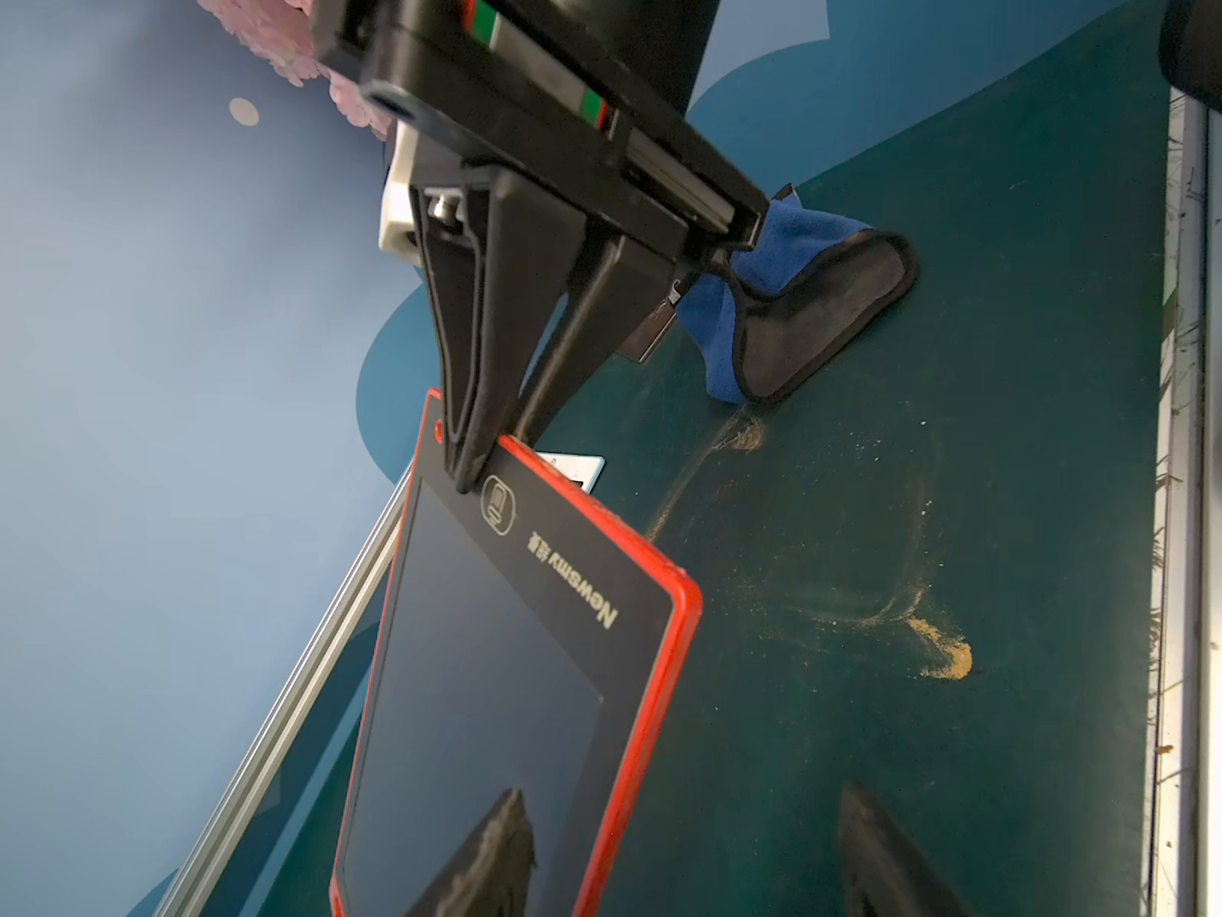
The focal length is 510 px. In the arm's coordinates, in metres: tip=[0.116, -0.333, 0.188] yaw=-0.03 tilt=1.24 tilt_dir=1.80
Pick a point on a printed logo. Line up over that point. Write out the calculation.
Printed logo: at (496, 503)
Going straight down, the gripper lands at: (680, 791)
Error right in the image: about -0.037 m
Error up in the image: about 0.063 m
Image right, in the arm's axes = (cos(yaw), sin(yaw)) = (cos(-0.03), sin(-0.03)) = (1.000, -0.030)
Image up, in the arm's axes = (-sin(yaw), cos(yaw)) = (0.030, 1.000)
Move = error right * image right + error up * image up = -0.037 * (1.000, -0.030) + 0.063 * (0.030, 1.000) = (-0.035, 0.064) m
Goal = tip + move = (0.116, -0.333) + (-0.035, 0.064) = (0.081, -0.269) m
Length of the move = sqrt((-0.035)^2 + 0.064^2) = 0.073 m
Lined up before the move (within 0.02 m)? 0.073 >= 0.02, so no
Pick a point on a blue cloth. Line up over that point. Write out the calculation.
Blue cloth: at (797, 320)
Going straight down, the gripper lands at: (680, 791)
Error right in the image: about 0.002 m
Error up in the image: about 0.327 m
Image right, in the arm's axes = (cos(yaw), sin(yaw)) = (cos(-0.03), sin(-0.03)) = (1.000, -0.030)
Image up, in the arm's axes = (-sin(yaw), cos(yaw)) = (0.030, 1.000)
Move = error right * image right + error up * image up = 0.002 * (1.000, -0.030) + 0.327 * (0.030, 1.000) = (0.012, 0.327) m
Goal = tip + move = (0.116, -0.333) + (0.012, 0.327) = (0.128, -0.006) m
Length of the move = sqrt(0.012^2 + 0.327^2) = 0.327 m
Lined up before the move (within 0.02 m)? 0.327 >= 0.02, so no
